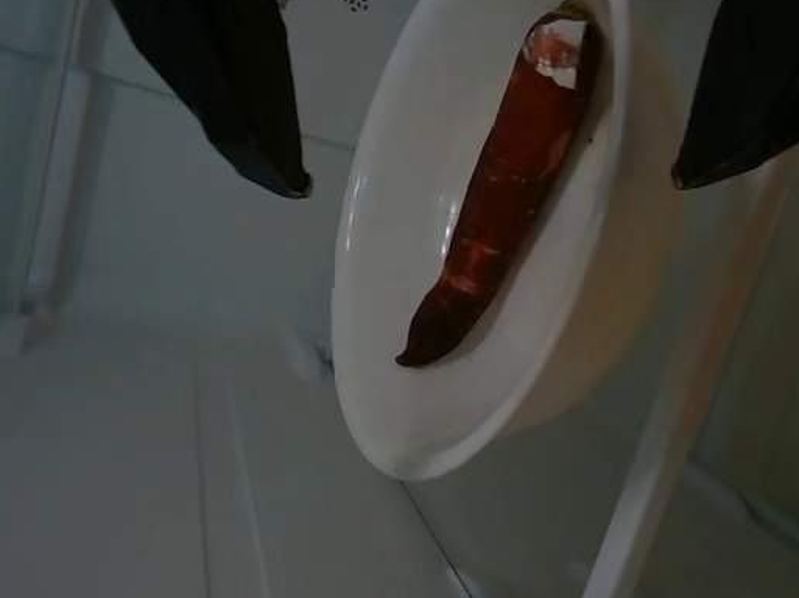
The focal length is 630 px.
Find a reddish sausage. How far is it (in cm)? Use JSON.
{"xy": [499, 193], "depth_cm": 19.2}
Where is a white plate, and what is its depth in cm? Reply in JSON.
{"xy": [405, 404], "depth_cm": 20.7}
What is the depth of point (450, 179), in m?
0.24
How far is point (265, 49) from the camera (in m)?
0.08
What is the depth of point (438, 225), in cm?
24.2
